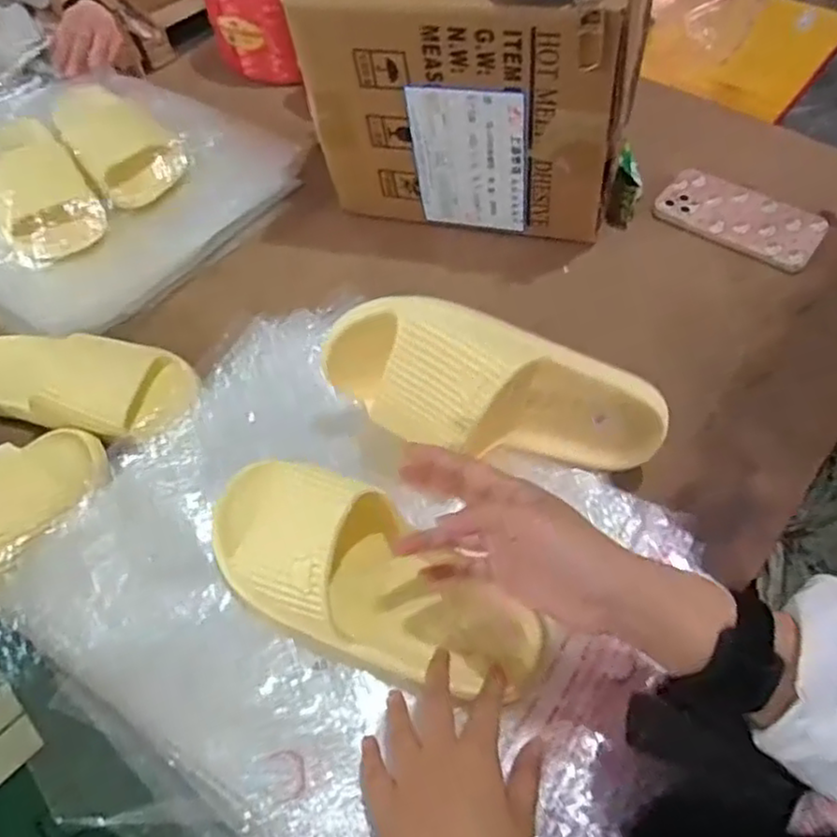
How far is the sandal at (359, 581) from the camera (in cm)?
47.5
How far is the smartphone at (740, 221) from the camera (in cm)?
71.4
